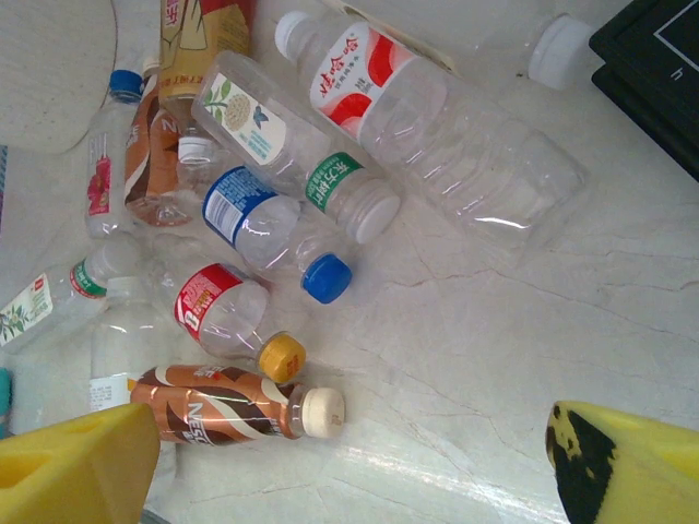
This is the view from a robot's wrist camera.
Operator: If you crop this photo a little at a time from the top edge, which of the blue-capped bottle at (x=275, y=231) or the yellow cap at (x=282, y=355) gets cut off first?
Robot: the blue-capped bottle
Operator: Printing this photo line by line beginning at the top, would the blue-capped bottle at (x=275, y=231) start printing later than the yellow cap at (x=282, y=355)?
Robot: no
Operator: Would it be wrong to say the gripper is to the left of the blue-capped bottle at (x=275, y=231) in the wrist camera image?
Robot: yes
